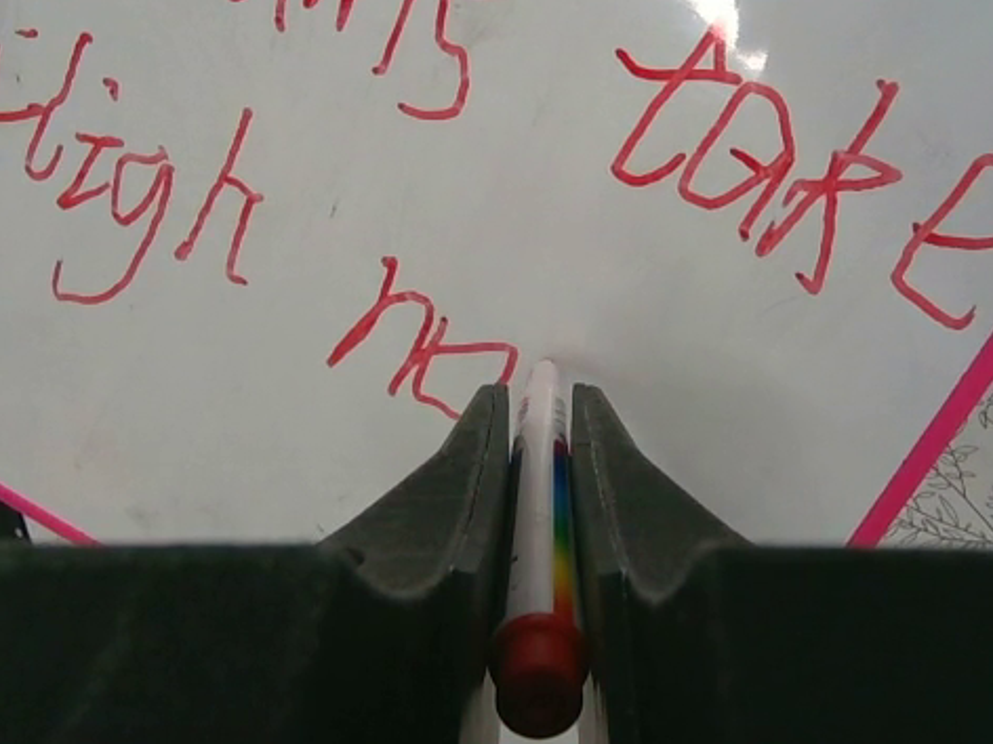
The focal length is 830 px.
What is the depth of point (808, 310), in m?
0.188
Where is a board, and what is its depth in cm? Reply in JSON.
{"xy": [352, 99], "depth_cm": 20.5}
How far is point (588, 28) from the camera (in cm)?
18.5
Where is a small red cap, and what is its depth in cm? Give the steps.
Location: (539, 665)
Opposite edges: (539, 614), (539, 736)
Span in pixels = 736 - 614 = 122 px
Actual span ≈ 1.2 cm
Depth = focal length · actual span / span in pixels = 830 · 1.2 / 122 = 8.2 cm
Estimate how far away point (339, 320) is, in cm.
22.5
